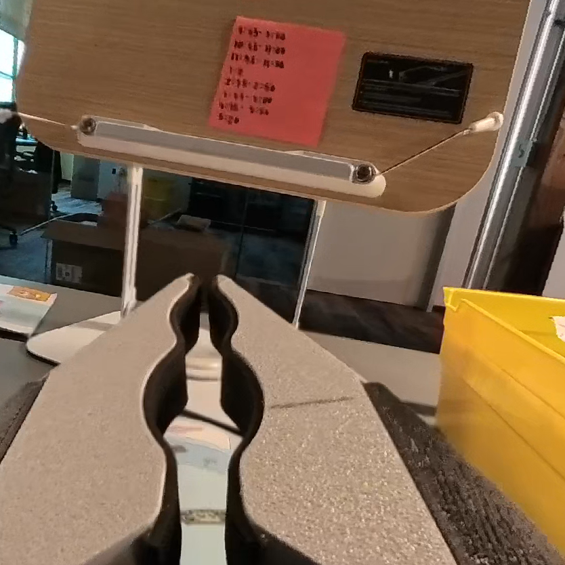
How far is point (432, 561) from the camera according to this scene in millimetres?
67

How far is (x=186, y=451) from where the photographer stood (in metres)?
0.262

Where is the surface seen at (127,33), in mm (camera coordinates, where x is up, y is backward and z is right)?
(177, -398, -116)

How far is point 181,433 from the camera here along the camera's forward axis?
280 millimetres

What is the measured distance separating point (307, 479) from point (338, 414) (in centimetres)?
1.6

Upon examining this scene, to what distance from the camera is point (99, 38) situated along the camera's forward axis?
1.308ft

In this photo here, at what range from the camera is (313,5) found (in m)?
0.395

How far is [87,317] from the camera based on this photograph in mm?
490

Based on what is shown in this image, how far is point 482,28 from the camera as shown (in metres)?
0.389

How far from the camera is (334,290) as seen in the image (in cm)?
422.5

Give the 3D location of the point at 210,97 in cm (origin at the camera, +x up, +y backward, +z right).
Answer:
(12.7, -39.1, -5.5)

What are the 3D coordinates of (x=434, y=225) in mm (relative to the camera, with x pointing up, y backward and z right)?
(376, -4234, 1053)

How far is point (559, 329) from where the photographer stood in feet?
1.086
